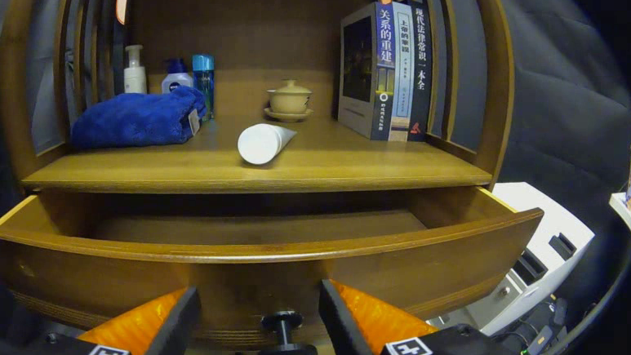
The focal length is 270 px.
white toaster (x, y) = Not in frame.
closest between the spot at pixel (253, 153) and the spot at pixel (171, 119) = The spot at pixel (253, 153).
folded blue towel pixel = (137, 119)
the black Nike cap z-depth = Not in view.
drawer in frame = Yes.
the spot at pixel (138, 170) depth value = 217 mm.
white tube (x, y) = (262, 143)
